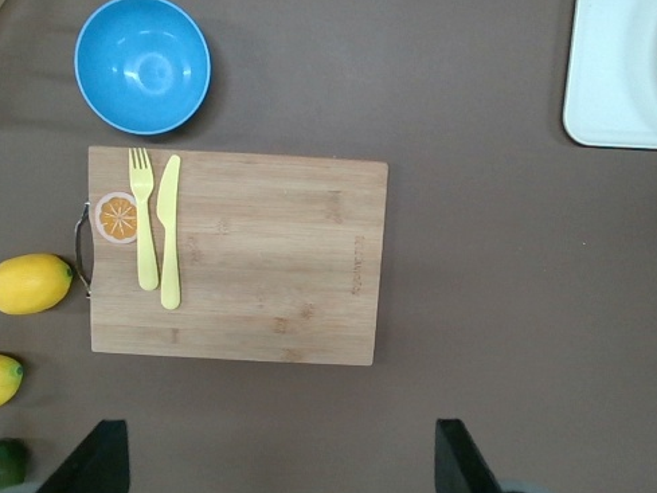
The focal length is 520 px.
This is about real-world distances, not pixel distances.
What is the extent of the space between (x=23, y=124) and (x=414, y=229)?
0.45m

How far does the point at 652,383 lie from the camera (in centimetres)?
64.8

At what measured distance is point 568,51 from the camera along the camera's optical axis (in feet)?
1.89

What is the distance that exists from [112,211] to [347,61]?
0.31m

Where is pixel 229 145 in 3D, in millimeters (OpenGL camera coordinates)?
(-111, 113, -578)

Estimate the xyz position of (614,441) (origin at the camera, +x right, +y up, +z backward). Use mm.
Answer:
(357, -243, -659)

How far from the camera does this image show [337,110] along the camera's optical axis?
1.892ft

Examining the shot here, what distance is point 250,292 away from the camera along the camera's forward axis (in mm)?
596

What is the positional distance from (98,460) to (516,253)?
55.9 cm

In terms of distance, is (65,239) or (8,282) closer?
(8,282)

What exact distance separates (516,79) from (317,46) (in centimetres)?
22.4

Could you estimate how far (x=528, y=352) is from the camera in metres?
0.64

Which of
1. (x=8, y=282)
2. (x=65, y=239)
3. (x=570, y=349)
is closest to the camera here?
(x=8, y=282)

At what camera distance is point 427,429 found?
647mm

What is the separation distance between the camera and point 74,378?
2.022ft

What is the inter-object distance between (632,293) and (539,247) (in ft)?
0.42

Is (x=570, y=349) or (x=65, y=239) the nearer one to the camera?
(x=65, y=239)

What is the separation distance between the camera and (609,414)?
0.65m

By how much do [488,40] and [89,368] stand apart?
595mm

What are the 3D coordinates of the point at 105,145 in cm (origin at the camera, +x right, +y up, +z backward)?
(-24.9, 11.3, -57.0)

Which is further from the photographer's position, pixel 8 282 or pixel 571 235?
pixel 571 235

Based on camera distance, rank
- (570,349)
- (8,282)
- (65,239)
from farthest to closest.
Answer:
(570,349) → (65,239) → (8,282)

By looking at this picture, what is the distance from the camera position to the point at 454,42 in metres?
0.57
